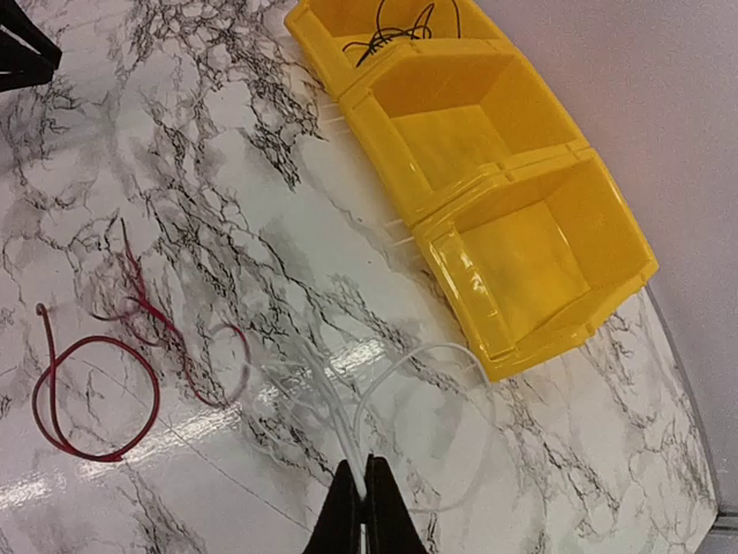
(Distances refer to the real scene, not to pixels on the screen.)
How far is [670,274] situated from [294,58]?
0.468m

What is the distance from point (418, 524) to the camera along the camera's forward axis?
0.755 ft

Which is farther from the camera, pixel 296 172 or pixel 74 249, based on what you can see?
pixel 296 172

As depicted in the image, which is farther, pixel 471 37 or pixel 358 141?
pixel 471 37

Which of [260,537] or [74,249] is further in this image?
[74,249]

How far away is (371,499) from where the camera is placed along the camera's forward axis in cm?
7.4

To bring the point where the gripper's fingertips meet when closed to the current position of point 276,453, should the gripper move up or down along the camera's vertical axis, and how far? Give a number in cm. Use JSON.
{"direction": "down", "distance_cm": 5.9}

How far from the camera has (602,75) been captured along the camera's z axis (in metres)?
0.348

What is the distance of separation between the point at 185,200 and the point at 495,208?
23.1 cm

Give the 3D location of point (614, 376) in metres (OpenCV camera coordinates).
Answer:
(0.240, 0.097, 0.314)

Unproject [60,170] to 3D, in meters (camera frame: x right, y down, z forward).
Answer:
(-0.236, -0.082, 0.245)

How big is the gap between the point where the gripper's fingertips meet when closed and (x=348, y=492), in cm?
2.0

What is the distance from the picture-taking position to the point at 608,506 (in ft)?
0.880

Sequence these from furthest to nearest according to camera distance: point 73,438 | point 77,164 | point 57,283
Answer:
point 77,164
point 57,283
point 73,438

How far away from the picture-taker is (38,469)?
0.176 m

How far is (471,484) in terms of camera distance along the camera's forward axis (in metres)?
0.249

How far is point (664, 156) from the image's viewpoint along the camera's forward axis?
0.321 metres

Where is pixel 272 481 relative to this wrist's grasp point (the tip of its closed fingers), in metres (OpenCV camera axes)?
(-0.055, 0.076, 0.125)

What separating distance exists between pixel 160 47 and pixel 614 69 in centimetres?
47.0

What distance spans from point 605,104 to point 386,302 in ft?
1.125

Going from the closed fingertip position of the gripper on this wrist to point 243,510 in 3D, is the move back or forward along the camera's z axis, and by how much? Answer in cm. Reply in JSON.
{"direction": "forward", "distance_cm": 11.4}

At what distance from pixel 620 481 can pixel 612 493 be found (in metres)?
0.015

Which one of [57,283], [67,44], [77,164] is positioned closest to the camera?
[57,283]

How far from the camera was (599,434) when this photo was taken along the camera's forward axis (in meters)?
0.290

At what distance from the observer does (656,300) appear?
37.1 cm

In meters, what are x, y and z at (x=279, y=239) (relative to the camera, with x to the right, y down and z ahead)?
(-0.056, -0.024, 0.275)

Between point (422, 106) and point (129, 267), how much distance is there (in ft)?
0.912
